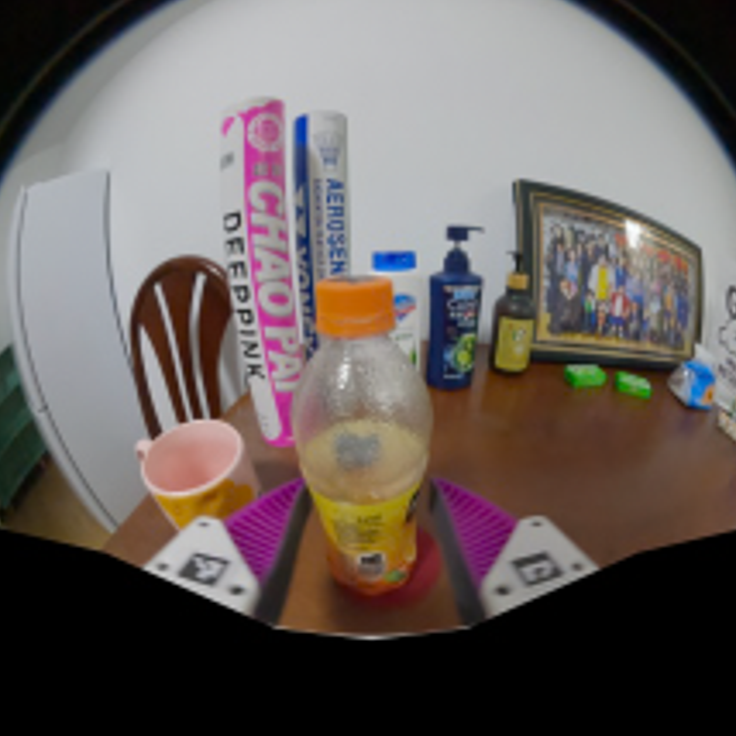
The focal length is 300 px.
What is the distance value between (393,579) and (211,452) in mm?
190

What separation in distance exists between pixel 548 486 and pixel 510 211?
0.509m

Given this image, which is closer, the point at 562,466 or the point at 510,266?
the point at 562,466

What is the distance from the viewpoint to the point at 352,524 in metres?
0.118

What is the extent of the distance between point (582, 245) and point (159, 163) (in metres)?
1.126

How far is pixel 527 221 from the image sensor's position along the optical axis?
0.452 metres

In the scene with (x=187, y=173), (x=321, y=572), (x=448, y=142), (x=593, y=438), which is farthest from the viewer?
(x=187, y=173)

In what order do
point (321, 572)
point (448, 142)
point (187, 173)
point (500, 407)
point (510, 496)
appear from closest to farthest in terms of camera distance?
point (321, 572), point (510, 496), point (500, 407), point (448, 142), point (187, 173)

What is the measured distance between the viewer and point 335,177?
0.976ft

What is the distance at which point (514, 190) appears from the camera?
1.498 ft

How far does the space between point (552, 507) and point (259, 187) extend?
16.50 inches

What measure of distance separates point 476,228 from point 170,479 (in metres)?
0.461

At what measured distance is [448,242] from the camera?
0.551 metres

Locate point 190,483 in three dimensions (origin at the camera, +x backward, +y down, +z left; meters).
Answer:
(-0.231, 0.108, 0.167)

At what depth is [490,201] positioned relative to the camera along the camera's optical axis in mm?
495

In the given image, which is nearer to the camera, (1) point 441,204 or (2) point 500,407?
(2) point 500,407

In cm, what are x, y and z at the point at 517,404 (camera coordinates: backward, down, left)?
(-41.2, 5.5, -22.5)

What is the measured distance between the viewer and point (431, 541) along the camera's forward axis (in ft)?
0.735

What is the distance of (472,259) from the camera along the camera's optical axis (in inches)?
21.90

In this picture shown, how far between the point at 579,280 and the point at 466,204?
0.903ft

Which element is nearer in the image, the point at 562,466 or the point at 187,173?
the point at 562,466

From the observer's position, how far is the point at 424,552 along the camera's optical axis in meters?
0.215

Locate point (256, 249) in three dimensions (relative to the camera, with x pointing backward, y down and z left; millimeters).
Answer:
(-251, -110, 104)
